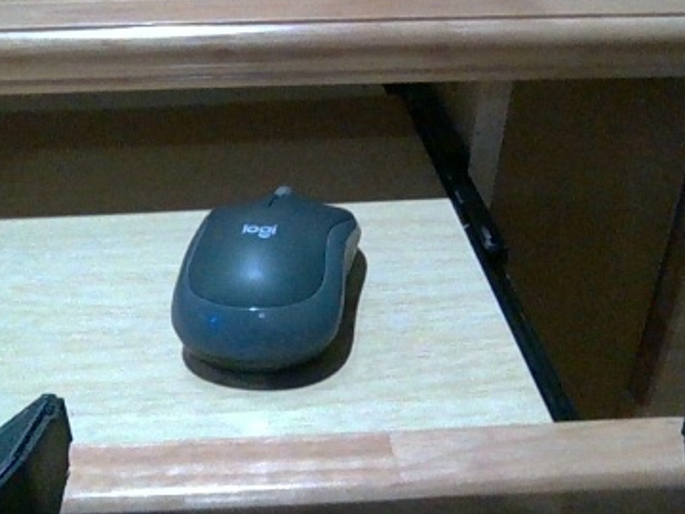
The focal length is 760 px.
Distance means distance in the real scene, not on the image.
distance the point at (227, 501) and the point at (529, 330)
about 5 in
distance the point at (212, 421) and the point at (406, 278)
about 4 in
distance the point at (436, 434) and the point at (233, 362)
about 3 in
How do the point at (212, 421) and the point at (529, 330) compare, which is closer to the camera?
the point at (212, 421)
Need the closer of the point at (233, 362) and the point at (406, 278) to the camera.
the point at (233, 362)
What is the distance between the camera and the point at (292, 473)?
about 7 in
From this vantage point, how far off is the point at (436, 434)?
about 7 in
